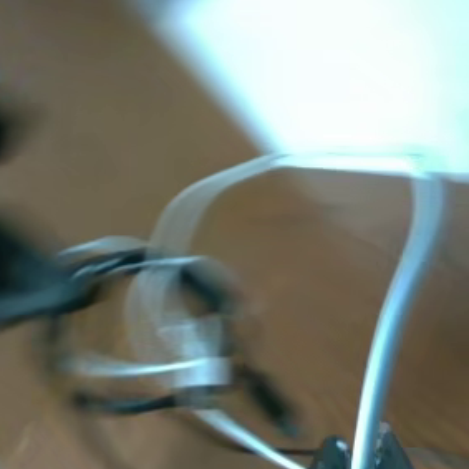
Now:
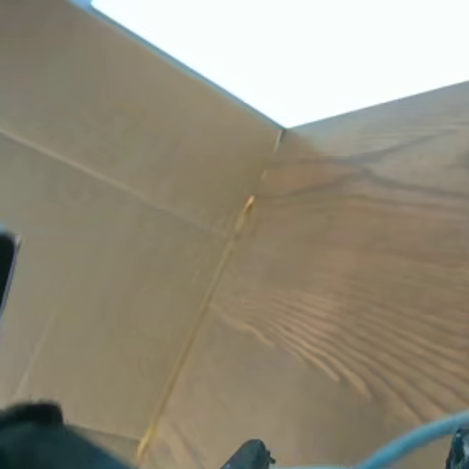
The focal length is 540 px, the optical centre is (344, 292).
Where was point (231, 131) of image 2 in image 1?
[251, 153]
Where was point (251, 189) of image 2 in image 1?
[250, 203]
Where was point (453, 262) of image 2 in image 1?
[364, 299]
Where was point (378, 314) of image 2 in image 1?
[301, 320]
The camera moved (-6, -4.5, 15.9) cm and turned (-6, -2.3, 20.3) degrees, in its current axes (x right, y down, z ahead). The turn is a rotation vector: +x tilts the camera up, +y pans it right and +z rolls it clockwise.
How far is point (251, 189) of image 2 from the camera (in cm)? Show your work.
Match in image 1: (250, 203)
Lens distortion: small
Corrected for the turn = (250, 203) rotated by (6, 2.3, -20.3) degrees = (235, 181)
Disparity in x = 235 - 251 = -16 px
Pixels from centre = 235 - 344 = -109 px
Depth = (focal length · move right - pixels from centre · move ahead) / disparity = (540 · (-6) - (-109) · 15.9) / (-16) = (-3240 - (-1733.1)) / (-16) = -1506.9 / (-16) = 94.2 cm
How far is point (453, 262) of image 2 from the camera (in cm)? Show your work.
Match in image 1: (364, 299)
Lens distortion: small
Corrected for the turn = (364, 299) rotated by (6, 2.3, -20.3) degrees = (377, 232)
Disparity in x = 377 - 453 = -76 px
Pixels from centre = 377 - 344 = 33 px
Depth = (focal length · move right - pixels from centre · move ahead) / disparity = (540 · (-6) - 33 · 15.9) / (-76) = (-3240 - 524.7) / (-76) = -3764.7 / (-76) = 49.5 cm
